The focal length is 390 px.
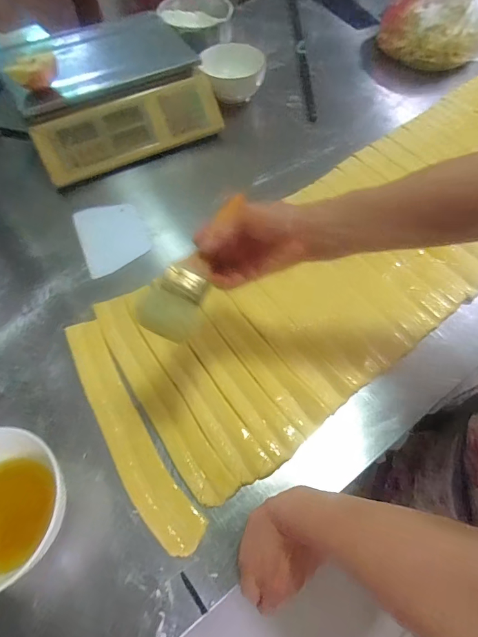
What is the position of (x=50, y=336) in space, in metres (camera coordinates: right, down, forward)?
(-0.269, 0.026, 0.552)

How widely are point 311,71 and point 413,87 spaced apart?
0.745ft

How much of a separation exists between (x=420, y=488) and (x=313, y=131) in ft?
2.174

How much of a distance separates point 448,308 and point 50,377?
1.823 feet

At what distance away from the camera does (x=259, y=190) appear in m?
0.699

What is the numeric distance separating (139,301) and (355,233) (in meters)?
0.325

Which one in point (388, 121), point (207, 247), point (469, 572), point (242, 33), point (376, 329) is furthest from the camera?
point (242, 33)

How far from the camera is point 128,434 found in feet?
1.549

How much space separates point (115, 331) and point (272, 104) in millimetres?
609

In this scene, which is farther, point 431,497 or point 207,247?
point 431,497

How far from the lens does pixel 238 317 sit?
1.773 feet

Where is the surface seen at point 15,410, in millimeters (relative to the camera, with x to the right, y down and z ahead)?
(-284, 118, 493)

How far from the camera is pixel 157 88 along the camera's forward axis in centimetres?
69.8

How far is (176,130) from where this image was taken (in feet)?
2.385

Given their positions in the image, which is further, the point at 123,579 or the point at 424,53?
the point at 424,53

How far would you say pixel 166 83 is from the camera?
721mm

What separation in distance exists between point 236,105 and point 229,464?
27.68 inches

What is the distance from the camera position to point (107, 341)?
535 millimetres

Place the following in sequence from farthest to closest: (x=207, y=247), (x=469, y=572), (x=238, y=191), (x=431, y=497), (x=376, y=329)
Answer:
(x=238, y=191), (x=376, y=329), (x=431, y=497), (x=207, y=247), (x=469, y=572)

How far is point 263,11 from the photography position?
1014mm

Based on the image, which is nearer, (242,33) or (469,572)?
(469,572)

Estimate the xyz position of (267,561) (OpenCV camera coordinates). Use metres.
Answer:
(0.027, 0.232, 0.370)

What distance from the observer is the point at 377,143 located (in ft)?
2.406
